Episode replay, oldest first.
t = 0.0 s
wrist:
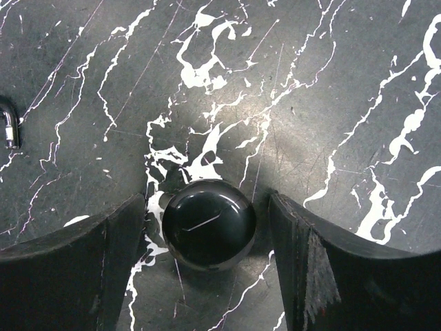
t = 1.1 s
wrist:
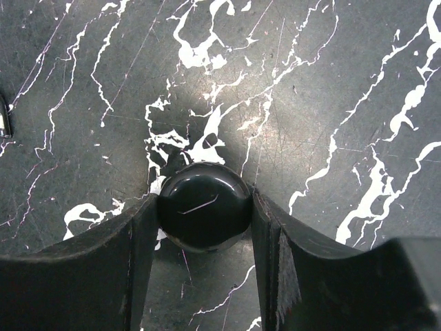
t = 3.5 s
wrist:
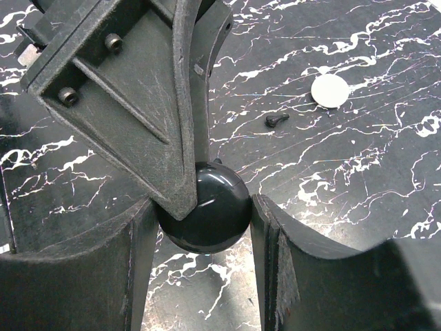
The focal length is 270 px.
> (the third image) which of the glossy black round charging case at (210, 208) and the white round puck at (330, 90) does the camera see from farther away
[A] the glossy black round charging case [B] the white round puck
[B]
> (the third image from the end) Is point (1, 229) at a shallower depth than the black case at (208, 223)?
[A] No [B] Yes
[A]
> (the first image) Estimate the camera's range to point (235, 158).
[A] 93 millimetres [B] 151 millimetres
[B]
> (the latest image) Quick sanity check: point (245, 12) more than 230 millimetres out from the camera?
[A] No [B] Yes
[B]
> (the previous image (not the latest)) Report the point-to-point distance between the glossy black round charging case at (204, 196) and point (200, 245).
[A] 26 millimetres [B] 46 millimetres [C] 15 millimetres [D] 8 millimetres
[A]
